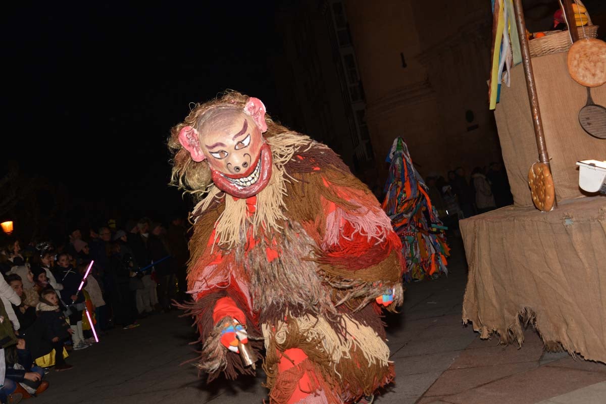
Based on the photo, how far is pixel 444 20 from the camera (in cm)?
1698

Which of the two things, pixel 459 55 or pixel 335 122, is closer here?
pixel 459 55

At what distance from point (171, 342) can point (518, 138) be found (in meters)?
5.62

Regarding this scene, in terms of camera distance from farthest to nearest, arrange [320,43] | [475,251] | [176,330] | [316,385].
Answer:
1. [320,43]
2. [176,330]
3. [475,251]
4. [316,385]

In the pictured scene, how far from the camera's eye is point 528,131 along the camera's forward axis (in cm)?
396

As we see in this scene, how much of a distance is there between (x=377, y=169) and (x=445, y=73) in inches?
156

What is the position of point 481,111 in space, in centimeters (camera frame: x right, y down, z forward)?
(469, -237, 1609)

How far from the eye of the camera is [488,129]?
15844 mm

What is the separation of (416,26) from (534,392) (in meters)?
16.1

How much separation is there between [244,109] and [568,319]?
2135 millimetres

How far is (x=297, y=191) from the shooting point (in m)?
2.84

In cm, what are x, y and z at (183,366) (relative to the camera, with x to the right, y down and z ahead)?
(-125, 173, 640)

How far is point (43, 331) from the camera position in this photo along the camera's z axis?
7418mm

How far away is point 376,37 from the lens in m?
18.6

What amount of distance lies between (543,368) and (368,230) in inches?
72.0

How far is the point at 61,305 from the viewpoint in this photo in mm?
8648

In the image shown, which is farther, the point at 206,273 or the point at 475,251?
the point at 475,251

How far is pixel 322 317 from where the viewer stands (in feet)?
8.92

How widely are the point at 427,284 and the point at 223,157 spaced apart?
573 centimetres

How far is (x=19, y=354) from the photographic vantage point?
6.91 m

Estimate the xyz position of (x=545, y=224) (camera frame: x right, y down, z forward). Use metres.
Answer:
(1.38, 0.13, 3.48)

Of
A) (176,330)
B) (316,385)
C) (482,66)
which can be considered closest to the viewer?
(316,385)

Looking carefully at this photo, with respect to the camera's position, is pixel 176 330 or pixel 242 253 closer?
pixel 242 253
